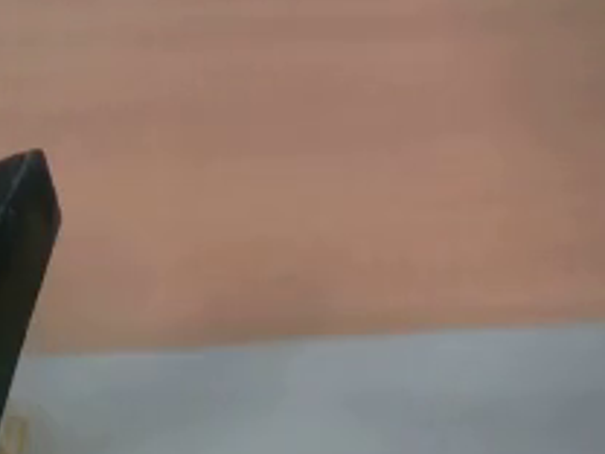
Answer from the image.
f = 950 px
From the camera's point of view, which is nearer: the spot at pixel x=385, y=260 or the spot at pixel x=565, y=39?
spot at pixel x=385, y=260
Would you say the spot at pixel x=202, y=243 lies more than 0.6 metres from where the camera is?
no
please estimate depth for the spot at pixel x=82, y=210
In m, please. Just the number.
0.385
